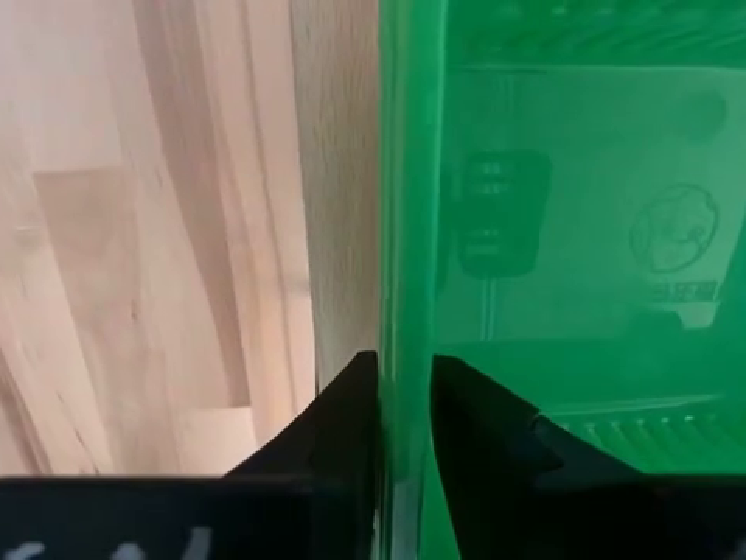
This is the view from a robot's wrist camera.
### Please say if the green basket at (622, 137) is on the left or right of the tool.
right

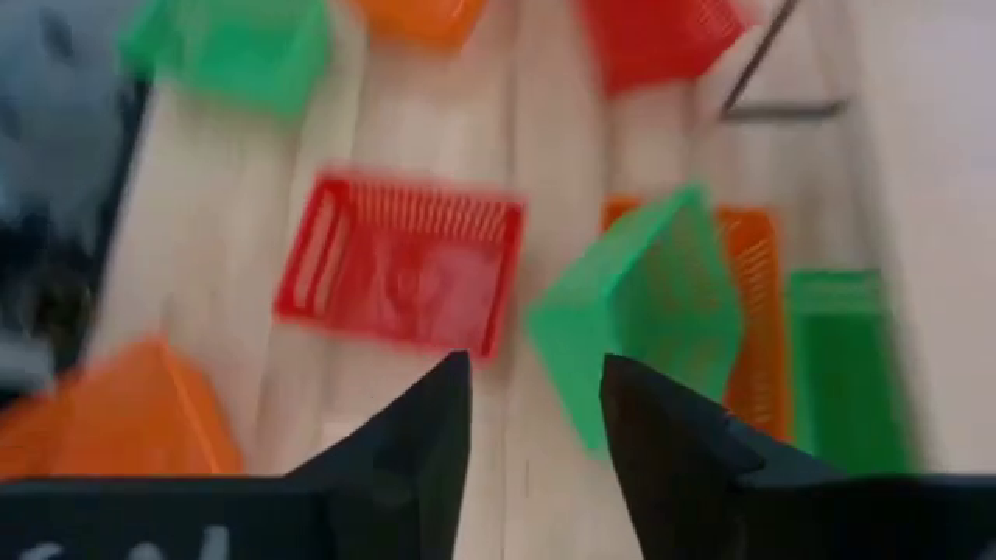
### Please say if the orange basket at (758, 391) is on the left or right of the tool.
right

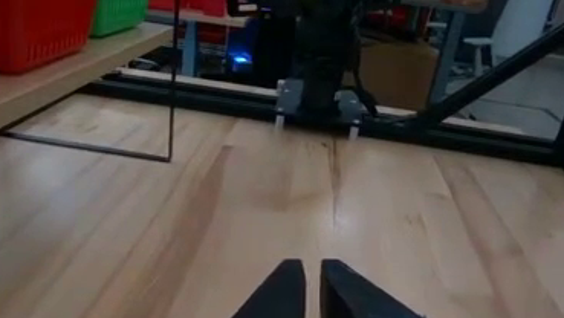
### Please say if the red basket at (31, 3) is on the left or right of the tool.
left

